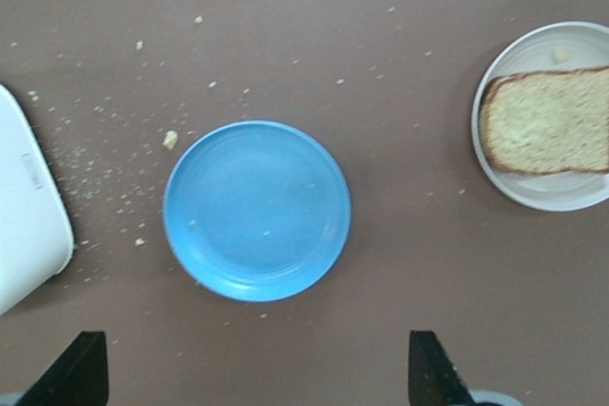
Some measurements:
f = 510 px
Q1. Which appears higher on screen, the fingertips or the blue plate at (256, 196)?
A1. the blue plate at (256, 196)

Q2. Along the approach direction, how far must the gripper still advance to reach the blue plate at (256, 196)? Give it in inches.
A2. 15.5

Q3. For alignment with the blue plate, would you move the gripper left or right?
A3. left

